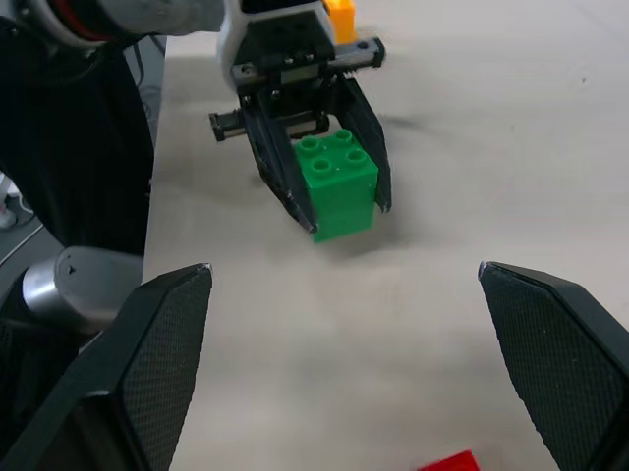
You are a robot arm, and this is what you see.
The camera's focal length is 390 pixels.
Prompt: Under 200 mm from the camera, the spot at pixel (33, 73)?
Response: No

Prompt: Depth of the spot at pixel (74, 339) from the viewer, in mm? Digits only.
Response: 375

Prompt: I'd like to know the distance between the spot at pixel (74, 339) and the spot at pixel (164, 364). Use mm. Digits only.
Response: 377

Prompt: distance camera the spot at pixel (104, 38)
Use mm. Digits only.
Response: 244

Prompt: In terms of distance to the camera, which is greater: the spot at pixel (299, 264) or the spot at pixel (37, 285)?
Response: spot at pixel (37, 285)

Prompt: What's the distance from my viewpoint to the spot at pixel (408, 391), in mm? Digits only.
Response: 168

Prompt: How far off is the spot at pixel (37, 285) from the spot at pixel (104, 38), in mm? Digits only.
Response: 240

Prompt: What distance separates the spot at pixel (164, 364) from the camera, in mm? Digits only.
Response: 69

